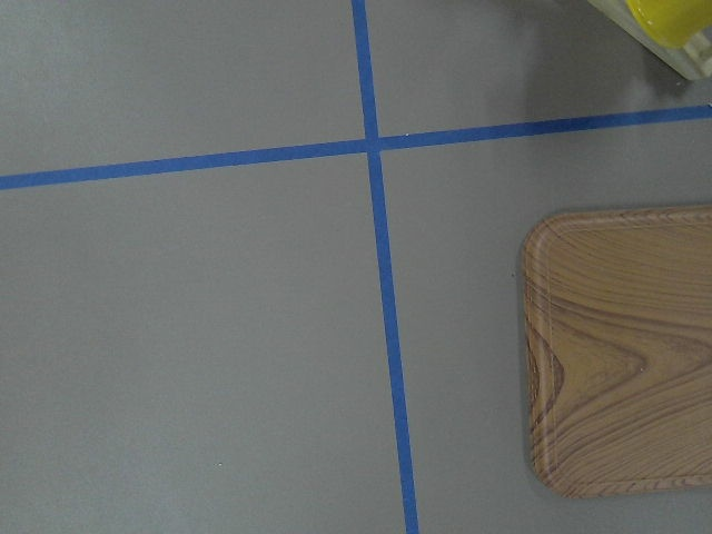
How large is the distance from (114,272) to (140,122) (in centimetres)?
11.4

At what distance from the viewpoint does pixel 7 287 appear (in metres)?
0.390

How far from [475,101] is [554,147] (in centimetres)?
7.0

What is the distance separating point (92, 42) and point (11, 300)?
8.02 inches

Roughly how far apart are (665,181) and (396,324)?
23.5 centimetres

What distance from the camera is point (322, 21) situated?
1.269 ft

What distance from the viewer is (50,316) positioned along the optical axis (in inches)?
15.41

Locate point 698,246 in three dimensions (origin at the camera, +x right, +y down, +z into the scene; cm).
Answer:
(25.6, -1.7, 38.6)

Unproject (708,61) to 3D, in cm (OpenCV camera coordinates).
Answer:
(25.7, -15.2, 37.5)

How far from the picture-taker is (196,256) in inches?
15.43

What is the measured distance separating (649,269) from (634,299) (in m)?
0.025

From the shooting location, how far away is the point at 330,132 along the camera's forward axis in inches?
15.37

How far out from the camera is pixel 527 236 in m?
0.393

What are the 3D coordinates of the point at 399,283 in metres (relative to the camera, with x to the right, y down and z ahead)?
(0.034, 0.011, 0.397)

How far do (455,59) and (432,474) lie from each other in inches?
12.60

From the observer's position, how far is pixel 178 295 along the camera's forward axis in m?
0.393

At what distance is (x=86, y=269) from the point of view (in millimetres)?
391

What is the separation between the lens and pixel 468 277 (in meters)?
0.397
